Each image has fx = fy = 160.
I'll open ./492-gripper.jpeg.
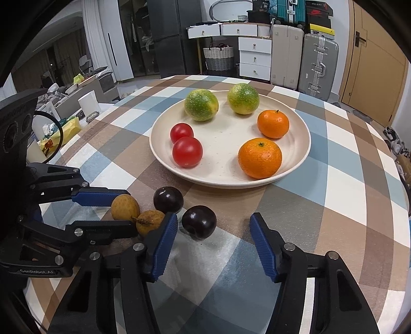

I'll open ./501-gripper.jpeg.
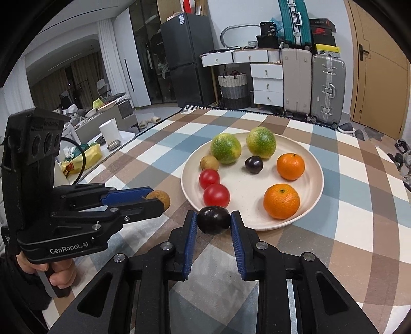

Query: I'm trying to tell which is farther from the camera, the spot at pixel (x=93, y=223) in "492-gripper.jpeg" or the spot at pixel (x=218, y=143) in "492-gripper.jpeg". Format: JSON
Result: {"estimate": "spot at pixel (x=218, y=143) in \"492-gripper.jpeg\""}
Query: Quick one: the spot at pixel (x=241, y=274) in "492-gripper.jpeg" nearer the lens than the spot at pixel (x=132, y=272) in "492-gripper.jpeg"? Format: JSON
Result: {"estimate": false}
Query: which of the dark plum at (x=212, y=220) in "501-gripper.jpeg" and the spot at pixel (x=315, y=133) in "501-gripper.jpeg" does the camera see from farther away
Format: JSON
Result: {"estimate": "spot at pixel (x=315, y=133) in \"501-gripper.jpeg\""}
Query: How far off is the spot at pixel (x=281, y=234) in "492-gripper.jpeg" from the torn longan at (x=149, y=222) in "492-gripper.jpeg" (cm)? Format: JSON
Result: {"estimate_cm": 10.8}
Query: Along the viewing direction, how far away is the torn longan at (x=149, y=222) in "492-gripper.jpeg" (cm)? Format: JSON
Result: {"estimate_cm": 10.9}
